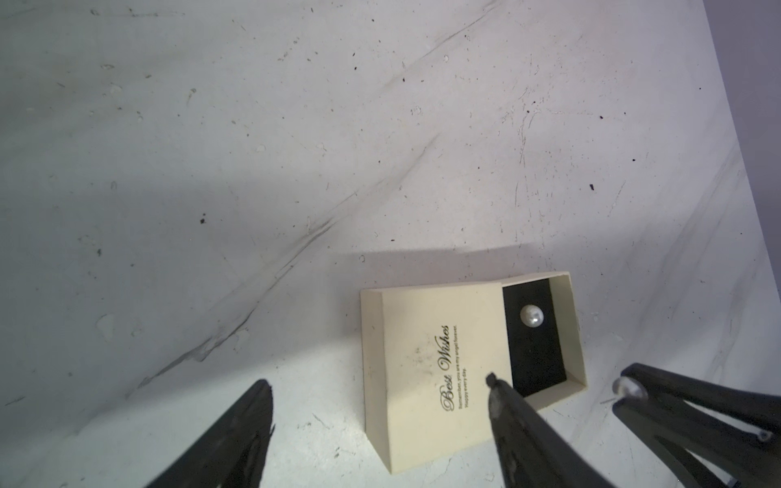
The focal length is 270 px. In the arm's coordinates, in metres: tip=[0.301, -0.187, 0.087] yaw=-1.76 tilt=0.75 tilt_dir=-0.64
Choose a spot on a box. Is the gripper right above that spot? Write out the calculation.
Box: pixel (443, 334)
Where the gripper would land: (340, 356)
Offset right in the image ≈ 0.048 m
Offset up in the image ≈ 0.013 m
Image right, in the arm's axes = (cos(yaw), sin(yaw)) = (cos(-1.76), sin(-1.76)) = (-0.188, -0.982)
Image up, in the arm's axes = (-sin(yaw), cos(yaw)) = (0.982, -0.188)
Move = offset right · image right + offset up · image up = 0.048 · (-0.188, -0.982) + 0.013 · (0.982, -0.188) = (0.004, -0.050) m
Target = tip + move = (0.301, -0.187) + (0.004, -0.050) = (0.305, -0.237) m
Length of the move = √(0.004² + (-0.050)²) = 0.050 m
Lined up (within 0.02 m)? 0.050 ≥ 0.02, so no
